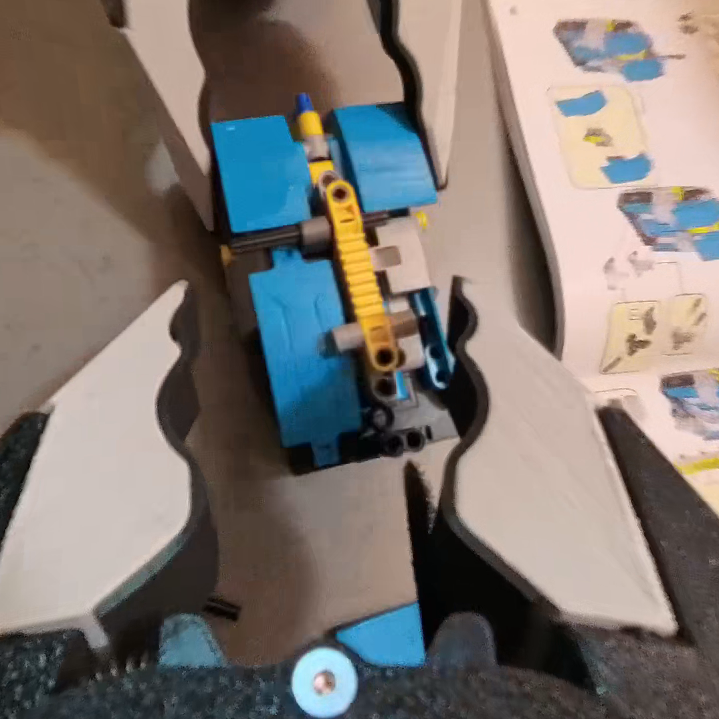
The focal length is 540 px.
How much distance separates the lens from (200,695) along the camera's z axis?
0.167ft

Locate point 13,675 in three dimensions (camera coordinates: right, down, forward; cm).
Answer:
(-3.6, 3.3, 5.5)

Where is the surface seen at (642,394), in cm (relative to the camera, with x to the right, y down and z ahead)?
(11.1, 1.4, 22.2)

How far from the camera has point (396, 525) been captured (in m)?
0.206

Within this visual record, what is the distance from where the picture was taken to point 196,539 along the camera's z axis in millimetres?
70

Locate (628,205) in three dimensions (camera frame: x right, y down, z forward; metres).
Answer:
(0.109, -0.064, 0.226)

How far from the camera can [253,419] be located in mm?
202

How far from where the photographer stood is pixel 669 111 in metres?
0.245

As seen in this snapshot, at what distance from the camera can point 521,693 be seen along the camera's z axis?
0.173 ft

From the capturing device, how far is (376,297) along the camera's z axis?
0.152 m

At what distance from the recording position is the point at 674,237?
22.4 centimetres

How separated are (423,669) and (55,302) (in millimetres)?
190

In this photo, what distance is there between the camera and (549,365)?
0.103 metres
